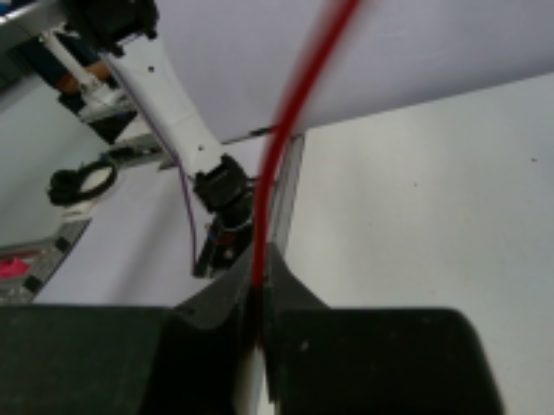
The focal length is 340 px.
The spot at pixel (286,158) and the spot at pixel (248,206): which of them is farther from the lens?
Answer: the spot at pixel (286,158)
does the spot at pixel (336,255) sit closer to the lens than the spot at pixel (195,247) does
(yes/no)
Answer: yes
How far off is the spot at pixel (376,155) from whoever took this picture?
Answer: approximately 25.0 in
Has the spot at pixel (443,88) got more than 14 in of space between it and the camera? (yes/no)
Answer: yes
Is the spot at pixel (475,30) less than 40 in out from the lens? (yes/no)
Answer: yes
